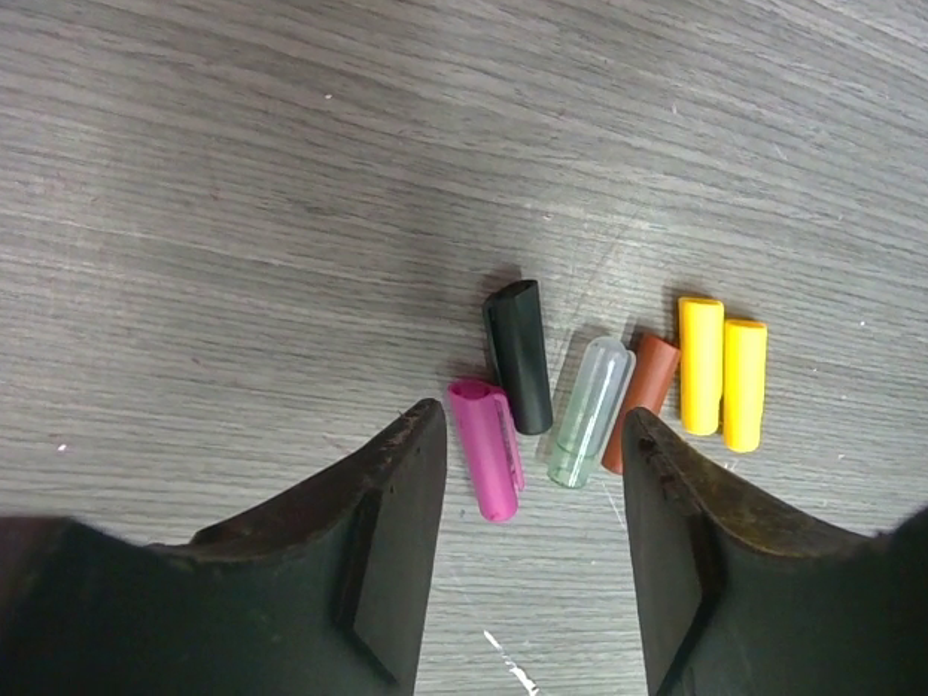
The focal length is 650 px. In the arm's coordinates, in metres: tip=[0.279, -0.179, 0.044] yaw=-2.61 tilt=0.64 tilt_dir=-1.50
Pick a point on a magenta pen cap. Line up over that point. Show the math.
Magenta pen cap: pixel (478, 398)
Spot straight below the gripper: (507, 387)
Offset right in the image ≈ -0.008 m
Offset up in the image ≈ -0.001 m
Image right, in the arm's axes = (cos(yaw), sin(yaw)) = (cos(-2.61), sin(-2.61)) = (-0.862, -0.507)
Image up, in the arm's axes = (-sin(yaw), cos(yaw)) = (0.507, -0.862)
Move = offset right · image right + offset up · image up = -0.008 · (-0.862, -0.507) + (-0.001) · (0.507, -0.862) = (0.006, 0.005) m
New position = tip + move = (0.279, -0.179) + (0.006, 0.005) = (0.285, -0.174) m
Length of the move = √(0.006² + 0.005²) = 0.008 m
Lined up already (within 0.02 m)? 0.008 < 0.02, so yes
